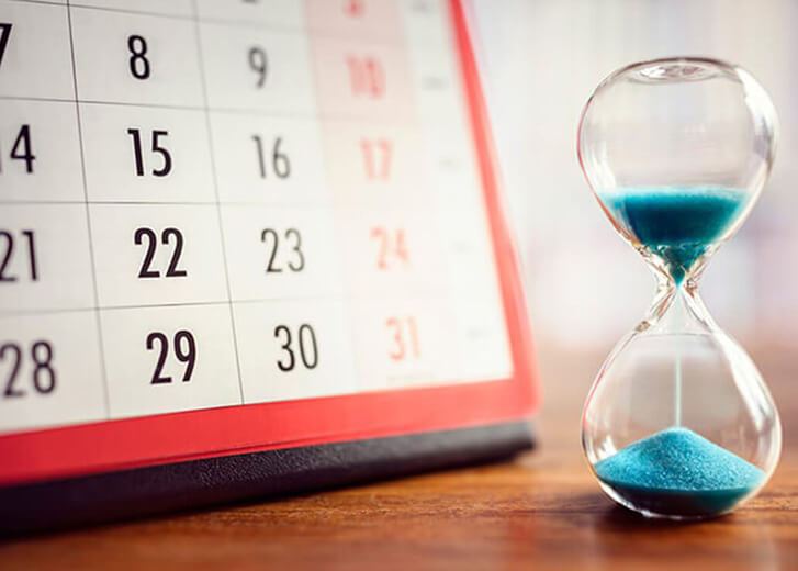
The upper glass bulb at pixel (677, 155) is approximately 0.038 meters in width.
From the viewpoint of this photo, the hourglass at pixel (677, 351) is 0.317 meters away.
Going straight from the pile of blue sand at pixel (680, 476) to the upper glass bulb at pixel (677, 155) covers 0.064 meters.
If the pile of blue sand at pixel (680, 476) and the hourglass at pixel (677, 351) were placed side by side, the bigger would be the hourglass.
